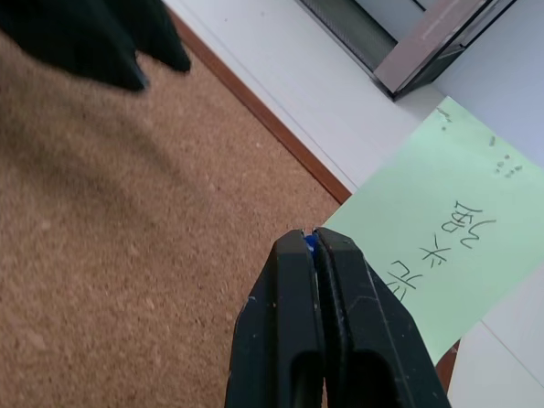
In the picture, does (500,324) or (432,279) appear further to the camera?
(500,324)

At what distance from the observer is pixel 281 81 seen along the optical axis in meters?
0.333

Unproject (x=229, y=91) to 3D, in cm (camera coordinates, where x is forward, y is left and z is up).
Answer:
(26.5, 3.1, 8.3)

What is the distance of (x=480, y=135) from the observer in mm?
115

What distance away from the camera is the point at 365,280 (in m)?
0.069

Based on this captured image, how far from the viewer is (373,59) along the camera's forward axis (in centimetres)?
47.6

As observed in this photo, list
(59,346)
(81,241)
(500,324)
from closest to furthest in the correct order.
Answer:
(59,346) < (81,241) < (500,324)

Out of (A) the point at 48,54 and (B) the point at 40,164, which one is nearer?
(A) the point at 48,54

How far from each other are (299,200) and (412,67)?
285 millimetres

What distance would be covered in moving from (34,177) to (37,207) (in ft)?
0.051

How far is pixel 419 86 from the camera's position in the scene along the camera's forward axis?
50.8 centimetres

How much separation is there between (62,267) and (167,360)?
0.055 metres

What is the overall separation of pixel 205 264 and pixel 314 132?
0.593 ft

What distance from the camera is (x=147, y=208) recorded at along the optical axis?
0.174m

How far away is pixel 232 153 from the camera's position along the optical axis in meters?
0.229

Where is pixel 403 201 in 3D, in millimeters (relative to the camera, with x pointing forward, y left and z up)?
(119, -44, 1)

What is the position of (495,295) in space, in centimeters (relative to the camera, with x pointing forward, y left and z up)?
(10.6, -6.7, -2.7)

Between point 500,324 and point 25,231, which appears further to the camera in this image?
point 500,324

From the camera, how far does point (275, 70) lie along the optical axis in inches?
13.35

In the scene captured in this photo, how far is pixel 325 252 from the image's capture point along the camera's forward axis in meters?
0.080

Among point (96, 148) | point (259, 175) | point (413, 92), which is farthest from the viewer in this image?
point (413, 92)

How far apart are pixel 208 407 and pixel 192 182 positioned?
11.1 cm
